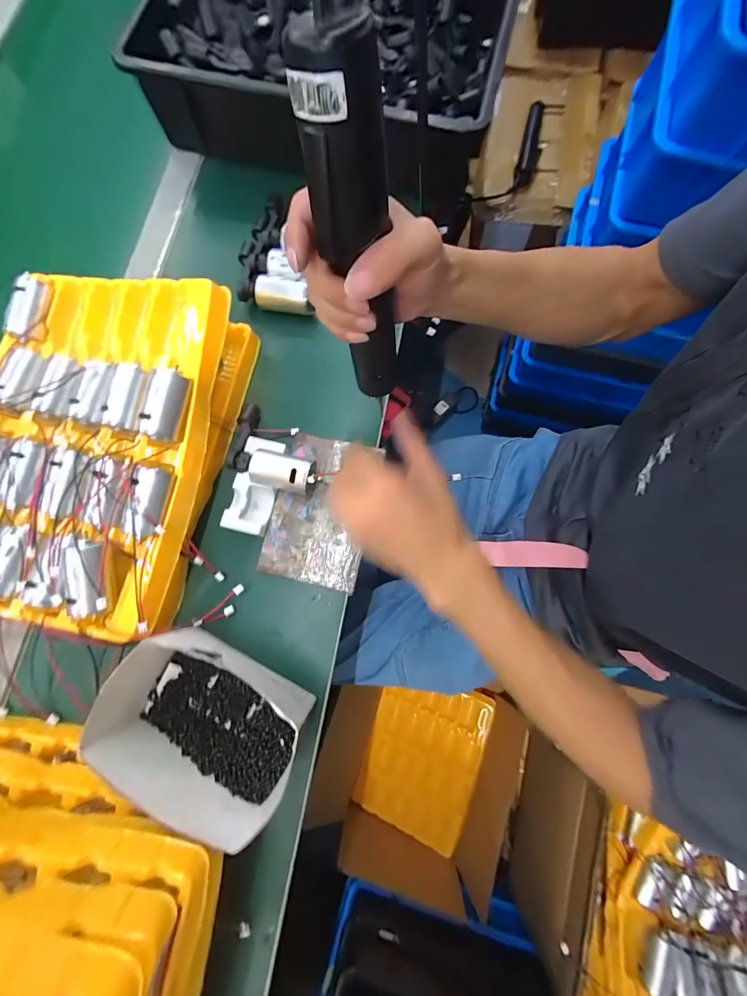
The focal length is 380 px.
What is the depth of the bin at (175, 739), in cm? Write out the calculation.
Opposite edges: (103, 685), (284, 793)
Physical size across the line of sight ≈ 17.7 cm
Size in pixels = √((284 − 103)² + (793 − 685)²) = 211 px
Distance = focal length × physical size / size in pixels = 380 × 17.7 / 211 = 31.9 cm
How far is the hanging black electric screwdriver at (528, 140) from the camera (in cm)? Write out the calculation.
Opposite edges: (542, 101), (520, 190)
Physical size across the line of sight ≈ 19.3 cm
Size in pixels = √((542 − 520)² + (190 − 101)²) = 92 px
Distance = focal length × physical size / size in pixels = 380 × 19.3 / 92 = 79.7 cm
